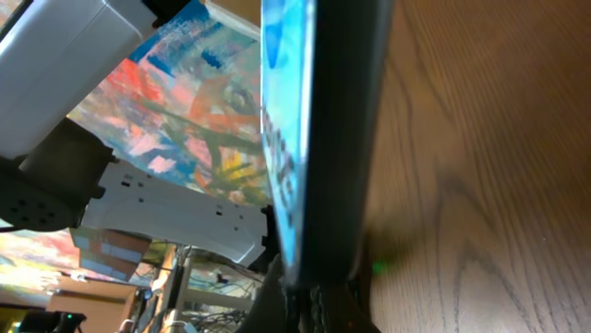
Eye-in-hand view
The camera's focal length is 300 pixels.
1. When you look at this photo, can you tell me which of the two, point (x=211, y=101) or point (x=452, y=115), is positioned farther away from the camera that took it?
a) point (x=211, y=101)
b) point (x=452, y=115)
a
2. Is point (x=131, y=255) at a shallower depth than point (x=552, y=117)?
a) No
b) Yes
a
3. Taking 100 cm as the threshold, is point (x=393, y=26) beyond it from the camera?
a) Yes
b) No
b
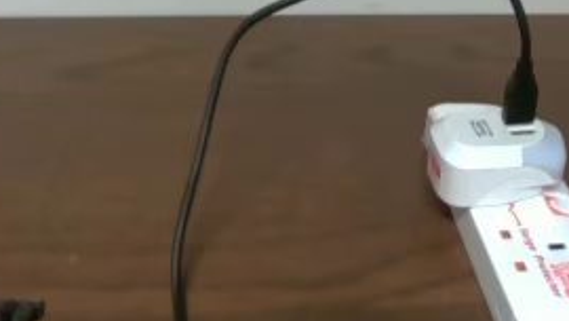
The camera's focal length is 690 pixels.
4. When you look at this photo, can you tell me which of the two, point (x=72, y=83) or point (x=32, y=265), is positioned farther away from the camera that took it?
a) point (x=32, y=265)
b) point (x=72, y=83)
b
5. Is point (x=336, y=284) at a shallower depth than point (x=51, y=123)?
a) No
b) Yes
b
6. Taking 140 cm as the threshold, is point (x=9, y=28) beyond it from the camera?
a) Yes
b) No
b
